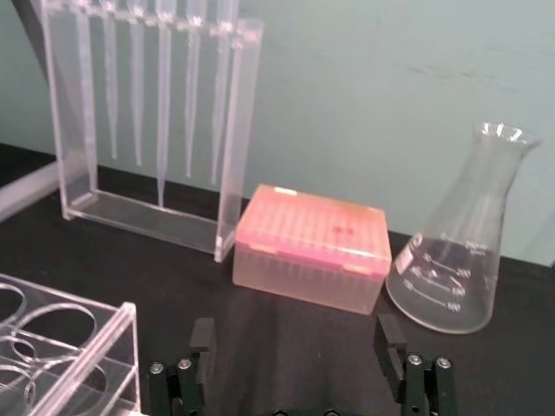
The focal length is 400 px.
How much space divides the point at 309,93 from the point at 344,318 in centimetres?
48.6

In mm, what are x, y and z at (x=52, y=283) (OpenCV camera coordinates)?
(-164, 55, 281)

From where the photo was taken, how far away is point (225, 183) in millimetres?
309

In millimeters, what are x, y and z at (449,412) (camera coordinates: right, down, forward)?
(54, 64, 124)

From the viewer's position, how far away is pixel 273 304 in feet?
0.978

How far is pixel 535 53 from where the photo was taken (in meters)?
0.608

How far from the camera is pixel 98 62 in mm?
714

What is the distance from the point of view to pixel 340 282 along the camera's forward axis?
0.962ft

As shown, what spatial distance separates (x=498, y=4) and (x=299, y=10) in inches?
11.57

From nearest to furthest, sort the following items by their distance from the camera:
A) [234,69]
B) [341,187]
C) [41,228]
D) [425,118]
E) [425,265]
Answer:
[234,69] < [425,265] < [41,228] < [425,118] < [341,187]

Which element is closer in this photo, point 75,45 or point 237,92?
point 237,92

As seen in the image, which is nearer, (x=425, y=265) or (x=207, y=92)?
(x=425, y=265)

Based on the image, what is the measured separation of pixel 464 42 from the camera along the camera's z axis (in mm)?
615

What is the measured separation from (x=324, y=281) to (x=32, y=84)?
76.3cm

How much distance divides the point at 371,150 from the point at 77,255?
1.811 ft

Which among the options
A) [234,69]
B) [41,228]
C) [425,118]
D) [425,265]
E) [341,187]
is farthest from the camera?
[341,187]

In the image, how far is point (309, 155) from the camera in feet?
2.443

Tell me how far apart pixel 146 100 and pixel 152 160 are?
122mm

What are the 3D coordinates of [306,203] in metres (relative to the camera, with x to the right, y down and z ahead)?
(0.024, -0.003, 0.335)

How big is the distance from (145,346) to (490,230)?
0.241 m

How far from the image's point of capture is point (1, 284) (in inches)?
6.86

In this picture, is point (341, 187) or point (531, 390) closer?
point (531, 390)

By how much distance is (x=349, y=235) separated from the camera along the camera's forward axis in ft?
0.990
